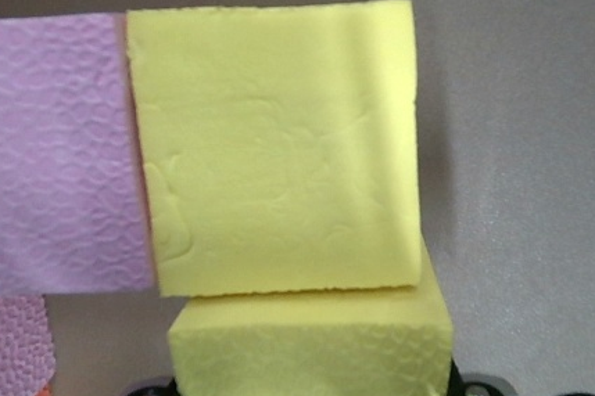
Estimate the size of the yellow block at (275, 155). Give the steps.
Physical size ≈ 5.9 cm
Edges: (269, 9), (282, 290)
Size in the image = sqrt((282 - 269)^2 + (290 - 9)^2) = 281 px
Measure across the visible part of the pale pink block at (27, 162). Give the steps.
Physical size ≈ 5.7 cm
Edges: (21, 20), (34, 292)
Size in the image = sqrt((34 - 21)^2 + (292 - 20)^2) = 272 px
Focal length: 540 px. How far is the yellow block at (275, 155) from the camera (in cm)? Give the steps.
Distance = focal length * physical size / size in the image = 540 * 5.9 / 281 = 11.3 cm
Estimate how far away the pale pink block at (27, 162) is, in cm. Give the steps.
Distance = focal length * physical size / size in the image = 540 * 5.7 / 272 = 11.3 cm
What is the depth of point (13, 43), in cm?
10.4
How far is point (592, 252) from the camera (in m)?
0.183
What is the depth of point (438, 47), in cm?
16.9
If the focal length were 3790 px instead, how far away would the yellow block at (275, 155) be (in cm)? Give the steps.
Distance = focal length * physical size / size in the image = 3790 * 5.9 / 281 = 79.6 cm
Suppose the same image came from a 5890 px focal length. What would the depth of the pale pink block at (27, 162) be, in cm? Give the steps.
Distance = focal length * physical size / size in the image = 5890 * 5.7 / 272 = 123.4 cm
